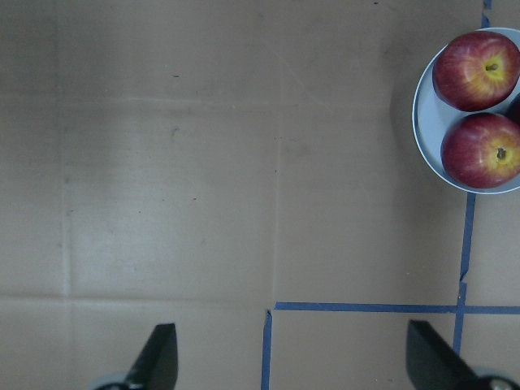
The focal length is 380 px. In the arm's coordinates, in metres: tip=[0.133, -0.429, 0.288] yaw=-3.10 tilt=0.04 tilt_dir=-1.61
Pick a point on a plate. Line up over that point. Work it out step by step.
Plate: pixel (434, 117)
Going straight down, the gripper lands at: (272, 231)
Offset right in the image ≈ 0.187 m
Offset up in the image ≈ 0.131 m
Image right, in the arm's axes = (cos(yaw), sin(yaw)) = (cos(-3.10), sin(-3.10)) = (-0.999, -0.042)
Image up, in the arm's axes = (-sin(yaw), cos(yaw)) = (0.042, -0.999)
Move = offset right × image right + offset up × image up = 0.187 × (-0.999, -0.042) + 0.131 × (0.042, -0.999) = (-0.181, -0.139) m
Goal = tip + move = (0.133, -0.429) + (-0.181, -0.139) = (-0.048, -0.568) m
Length of the move = √((-0.181)² + (-0.139)²) = 0.228 m
Lined up to begin with (within 0.02 m)? 0.228 ≥ 0.02, so no
